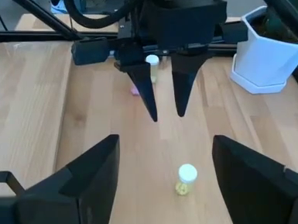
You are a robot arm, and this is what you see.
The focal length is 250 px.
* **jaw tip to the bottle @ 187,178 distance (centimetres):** 27
